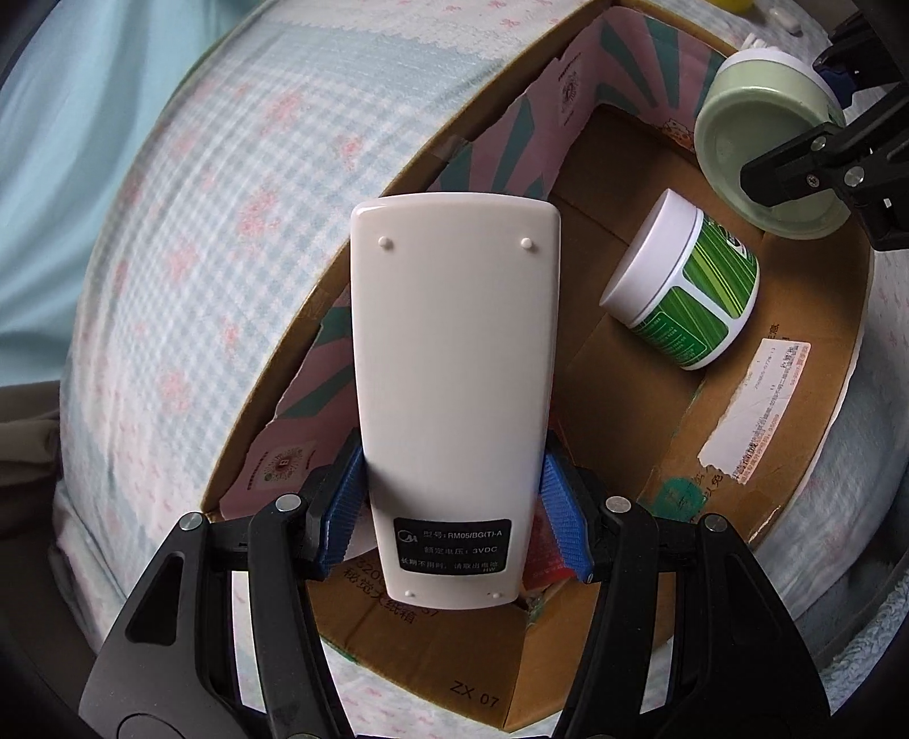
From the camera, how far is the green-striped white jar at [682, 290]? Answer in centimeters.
Approximately 11.4 cm.
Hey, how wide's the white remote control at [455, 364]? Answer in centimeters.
Approximately 5.5 cm.
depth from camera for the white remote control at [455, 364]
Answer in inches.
3.8 in.
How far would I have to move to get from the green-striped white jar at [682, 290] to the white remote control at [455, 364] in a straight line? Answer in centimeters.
I get 9.5 cm.
